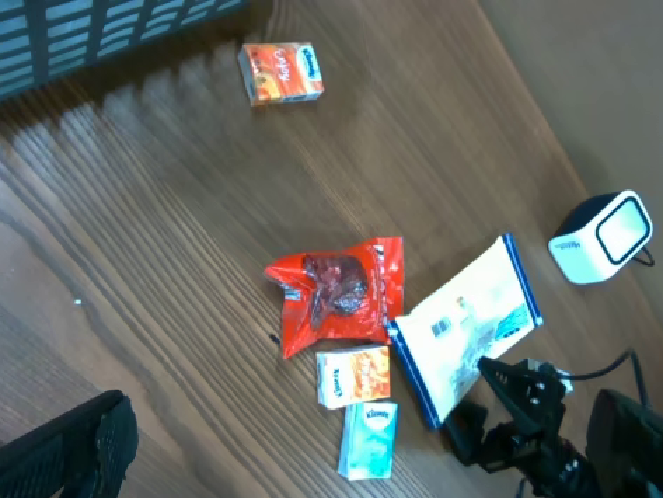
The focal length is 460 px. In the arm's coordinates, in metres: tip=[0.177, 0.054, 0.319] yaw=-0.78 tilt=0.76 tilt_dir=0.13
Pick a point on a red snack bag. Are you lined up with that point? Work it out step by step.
Red snack bag: pixel (344, 286)
Where the gripper would land, going straight down: (160, 331)
Error right in the picture ≈ 0.152 m
Error up in the picture ≈ 0.042 m
Picture right, in the arm's axes = (cos(yaw), sin(yaw)) = (cos(-0.78), sin(-0.78)) = (0.711, -0.703)
Picture up, in the arm's axes = (-sin(yaw), cos(yaw)) = (0.703, 0.711)
Move = error right × picture right + error up × picture up = 0.152 × (0.711, -0.703) + 0.042 × (0.703, 0.711) = (0.138, -0.077) m
Goal = tip + move = (0.177, 0.054) + (0.138, -0.077) = (0.315, -0.023) m
Length of the move = √(0.138² + (-0.077)²) = 0.158 m
Lined up (within 0.02 m)? 0.158 ≥ 0.02, so no
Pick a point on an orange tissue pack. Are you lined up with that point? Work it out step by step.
Orange tissue pack: pixel (279, 65)
Where the gripper would land, going straight down: (160, 331)
Error right in the picture ≈ 0.088 m
Error up in the picture ≈ 0.253 m
Picture right, in the arm's axes = (cos(yaw), sin(yaw)) = (cos(-0.78), sin(-0.78)) = (0.711, -0.703)
Picture up, in the arm's axes = (-sin(yaw), cos(yaw)) = (0.703, 0.711)
Move = error right × picture right + error up × picture up = 0.088 × (0.711, -0.703) + 0.253 × (0.703, 0.711) = (0.240, 0.118) m
Goal = tip + move = (0.177, 0.054) + (0.240, 0.118) = (0.417, 0.172) m
Length of the move = √(0.240² + 0.118²) = 0.267 m
Lined up (within 0.02 m)? 0.267 ≥ 0.02, so no
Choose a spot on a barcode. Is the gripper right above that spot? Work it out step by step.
Barcode: pixel (443, 324)
Where the gripper would land, going straight down: (160, 331)
Error right in the picture ≈ 0.303 m
Error up in the picture ≈ 0.004 m
Picture right, in the arm's axes = (cos(yaw), sin(yaw)) = (cos(-0.78), sin(-0.78)) = (0.711, -0.703)
Picture up, in the arm's axes = (-sin(yaw), cos(yaw)) = (0.703, 0.711)
Move = error right × picture right + error up × picture up = 0.303 × (0.711, -0.703) + 0.004 × (0.703, 0.711) = (0.218, -0.210) m
Goal = tip + move = (0.177, 0.054) + (0.218, -0.210) = (0.395, -0.156) m
Length of the move = √(0.218² + (-0.210)²) = 0.303 m
Lined up (within 0.02 m)? 0.303 ≥ 0.02, so no
